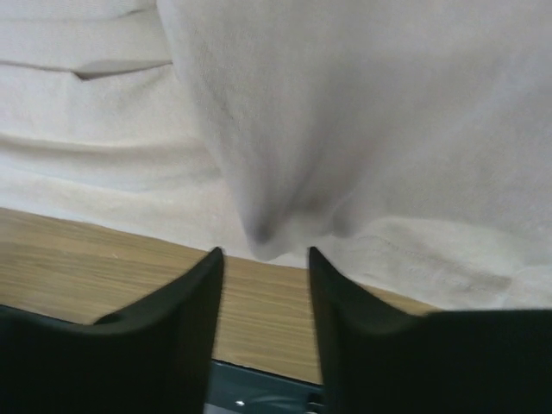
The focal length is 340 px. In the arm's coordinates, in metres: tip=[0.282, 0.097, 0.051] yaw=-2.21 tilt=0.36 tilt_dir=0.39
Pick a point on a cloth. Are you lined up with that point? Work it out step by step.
Cloth: pixel (373, 131)
Going straight down, the gripper lands at: (285, 208)
Gap right in the image ≈ 0.036 m
Gap up in the image ≈ 0.048 m
Image right, in the arm's axes = (cos(yaw), sin(yaw)) = (cos(-2.21), sin(-2.21)) = (-0.597, -0.803)
Image up, in the arm's axes = (-sin(yaw), cos(yaw)) = (0.803, -0.597)
Move = gap right · image right + gap up · image up = 0.036 · (-0.597, -0.803) + 0.048 · (0.803, -0.597) = (0.017, -0.058) m
Goal = tip + move = (0.282, 0.097) + (0.017, -0.058) = (0.299, 0.039) m
Length of the move = √(0.017² + (-0.058)²) = 0.060 m
Lined up (within 0.02 m)? 0.060 ≥ 0.02, so no
